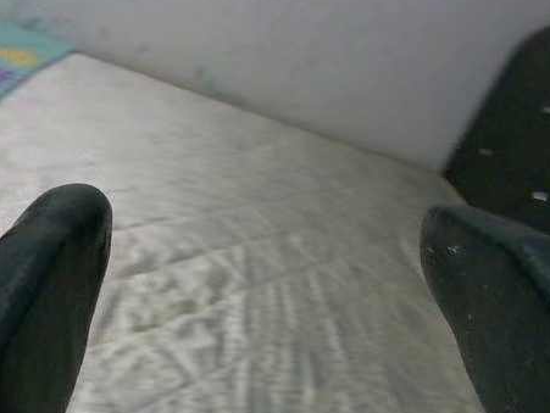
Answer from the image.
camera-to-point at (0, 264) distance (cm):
6.5
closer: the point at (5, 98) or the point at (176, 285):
point at (176, 285)
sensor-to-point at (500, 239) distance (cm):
8.2
